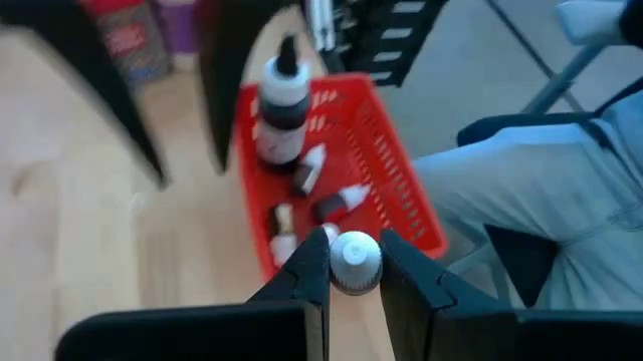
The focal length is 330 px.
### From where the camera sits, does the red basket at 403,191 lie nearer than the spot at 338,188? (Y/N)
Y

### Find the distance between the spot at 470,153 and the camera. Measure in cm. Roughly is fine. Write numbers in words.
sixty-five centimetres

### The red basket at 403,191 and the spot at 549,167: distance in cm? Roughly is fine. Write numbers in words.
fifty centimetres

### depth check: the spot at 549,167 vs the spot at 324,96, which is farther
the spot at 549,167

### Find the real distance, not the image one, between the spot at 495,23 and the spot at 375,260. Measure in cm. Roughly is fine. Write numbers in words.
two hundred thirty-seven centimetres

### Is the spot at 495,23 less than 100 centimetres out from the lens? (Y/N)
N

### Tell me the distance between the camera and the spot at 49,27. Measure in cm. Roughly is fine. Write numbers in words.
nine centimetres

